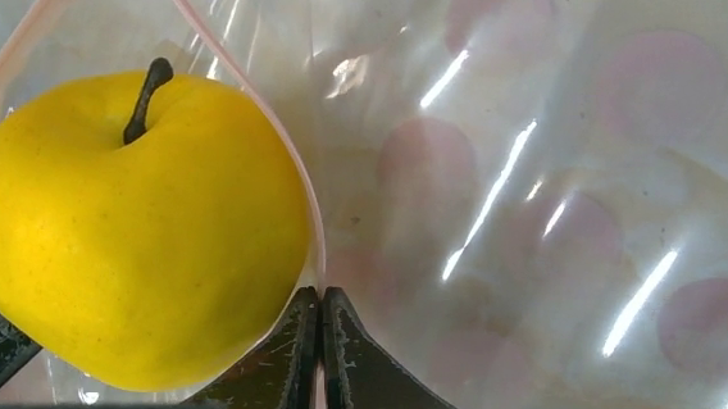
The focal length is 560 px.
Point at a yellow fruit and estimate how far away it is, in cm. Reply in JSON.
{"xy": [135, 240], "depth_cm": 10.4}
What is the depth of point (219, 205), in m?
0.11
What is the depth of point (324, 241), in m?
0.16
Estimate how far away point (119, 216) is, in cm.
10.4
